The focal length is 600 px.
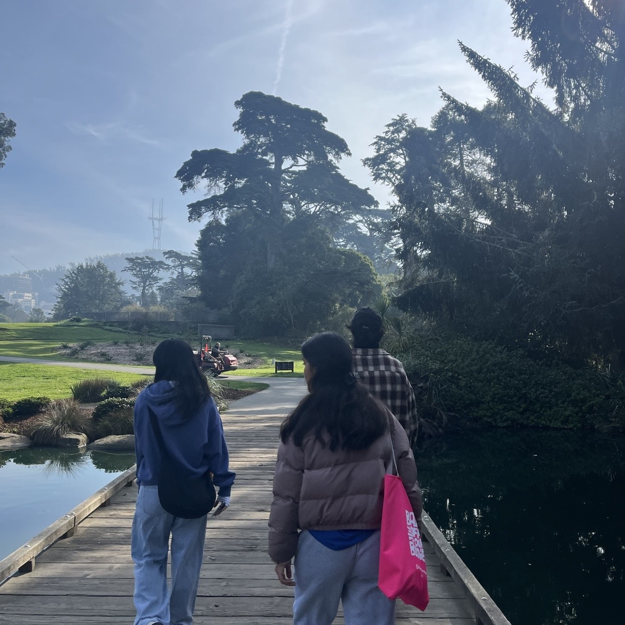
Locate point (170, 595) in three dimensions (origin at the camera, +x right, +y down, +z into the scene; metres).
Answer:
(-0.78, 1.55, 3.31)

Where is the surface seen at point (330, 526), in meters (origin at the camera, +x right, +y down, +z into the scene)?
(0.07, 0.82, 2.32)

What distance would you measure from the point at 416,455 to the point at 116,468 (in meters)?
5.68

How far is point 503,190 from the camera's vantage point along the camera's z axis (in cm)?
2050

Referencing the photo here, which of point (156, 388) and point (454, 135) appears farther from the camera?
point (454, 135)

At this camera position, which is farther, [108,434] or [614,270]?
[614,270]

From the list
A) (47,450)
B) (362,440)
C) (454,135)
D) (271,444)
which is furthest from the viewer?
(454,135)

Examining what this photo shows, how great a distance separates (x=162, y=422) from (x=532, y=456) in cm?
1042

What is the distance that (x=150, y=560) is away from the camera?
3258 mm

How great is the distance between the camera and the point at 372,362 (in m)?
3.88

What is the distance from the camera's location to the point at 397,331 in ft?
57.1

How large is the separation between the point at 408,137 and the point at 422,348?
60.4 ft

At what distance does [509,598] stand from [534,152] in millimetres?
14212

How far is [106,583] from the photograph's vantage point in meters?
4.31

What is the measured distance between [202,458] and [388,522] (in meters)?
1.34

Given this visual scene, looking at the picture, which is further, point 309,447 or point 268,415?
point 268,415

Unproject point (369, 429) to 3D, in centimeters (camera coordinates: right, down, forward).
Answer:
(22, 45, 234)

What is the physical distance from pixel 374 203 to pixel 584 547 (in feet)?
143

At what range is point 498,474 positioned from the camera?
1073 centimetres

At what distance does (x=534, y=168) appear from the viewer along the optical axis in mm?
17375

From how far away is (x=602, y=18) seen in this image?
55.0 ft

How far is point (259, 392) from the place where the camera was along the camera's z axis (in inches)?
682

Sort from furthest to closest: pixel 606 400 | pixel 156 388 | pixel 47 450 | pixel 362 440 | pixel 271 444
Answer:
1. pixel 606 400
2. pixel 47 450
3. pixel 271 444
4. pixel 156 388
5. pixel 362 440
